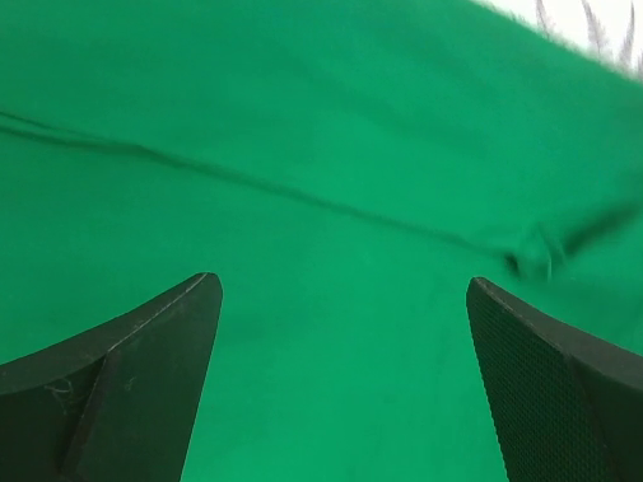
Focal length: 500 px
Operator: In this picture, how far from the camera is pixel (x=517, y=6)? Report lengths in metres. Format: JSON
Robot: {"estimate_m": 0.251}
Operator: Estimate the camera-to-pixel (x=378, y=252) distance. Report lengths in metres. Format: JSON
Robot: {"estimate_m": 0.270}
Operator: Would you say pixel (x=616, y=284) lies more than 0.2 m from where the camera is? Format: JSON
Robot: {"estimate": true}
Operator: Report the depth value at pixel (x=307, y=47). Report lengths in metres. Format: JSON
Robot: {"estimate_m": 0.220}
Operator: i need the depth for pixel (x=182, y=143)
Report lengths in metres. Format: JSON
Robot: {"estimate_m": 0.217}
